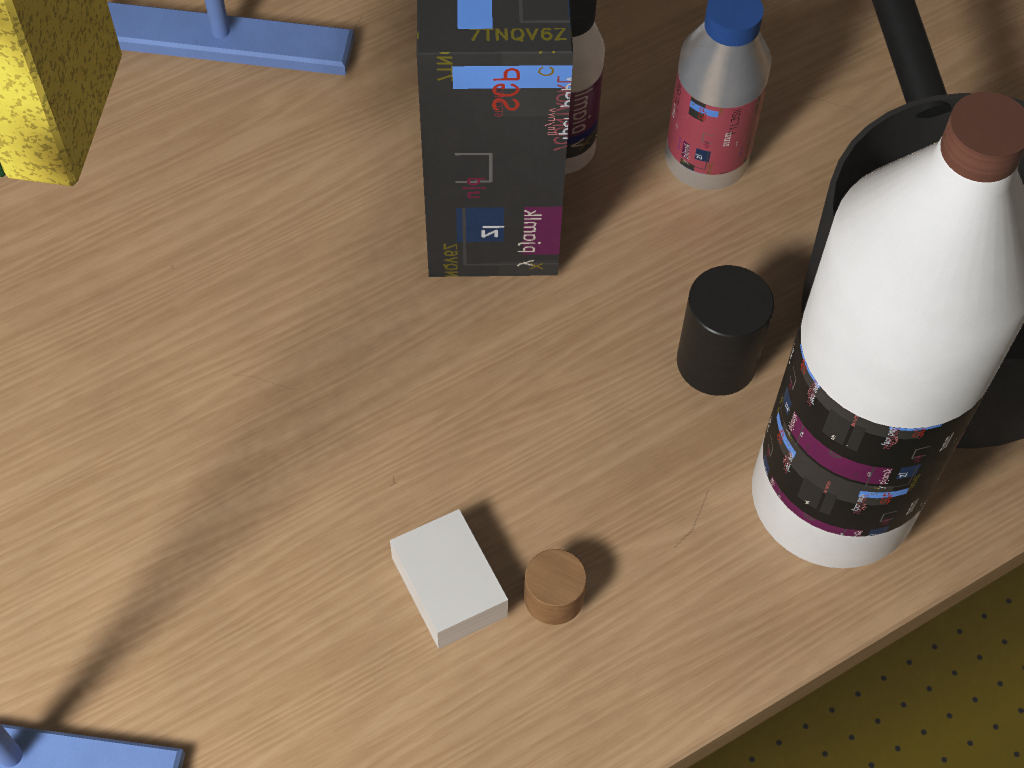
The box at x=494, y=133 or the point at x=925, y=227, farther from camera?
Answer:
The box at x=494, y=133.
Which is the more distant of the point at x=0, y=710 and the point at x=40, y=42?
Answer:
The point at x=0, y=710.
Say the depth of the bottle at x=718, y=96.
Answer:
89.5 cm.
If you stretched a string from the box at x=494, y=133 straight to the bottle at x=718, y=96, how long would it be?
Answer:
14.5 cm.
Say the depth of the cylinder at x=554, y=586.
Answer:
81.5 cm.
Tell me the distance between the camera and the point at x=438, y=88.
Answer:
79.1 cm.
Estimate the camera's range to the point at x=98, y=281.
Answer:
93.1 cm.
